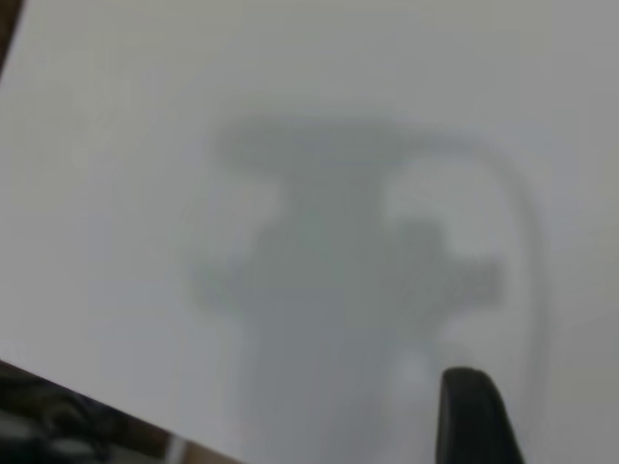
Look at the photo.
<question>So how far is the point at (x=342, y=274) from the point at (x=322, y=233) (m)? Just the number.</question>
<answer>0.025</answer>
<question>What's the as-the-crow-flies distance from the point at (x=302, y=244) to the point at (x=588, y=48) (m)? Just the number.</question>
<answer>0.184</answer>
<question>Less than 0.3 m from the camera: is that where the point at (x=342, y=274) is? True or false?</question>
<answer>false</answer>
